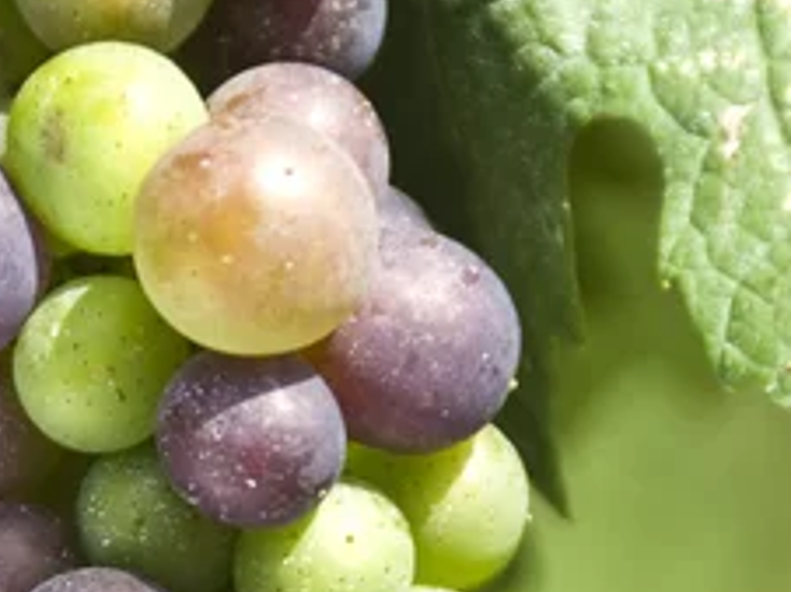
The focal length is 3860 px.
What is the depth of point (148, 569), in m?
0.24
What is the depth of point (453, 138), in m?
0.27
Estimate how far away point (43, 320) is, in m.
0.23
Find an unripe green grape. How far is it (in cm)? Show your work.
Location: (96, 138)
Opposite edges: (54, 229), (141, 47)
Span in the image = √((141 - 54)² + (229 - 47)²) = 202 px
Physical span ≈ 1.2 cm
Depth = focal length × physical span / span in the image = 3860 × 1.2 / 202 = 22.9 cm
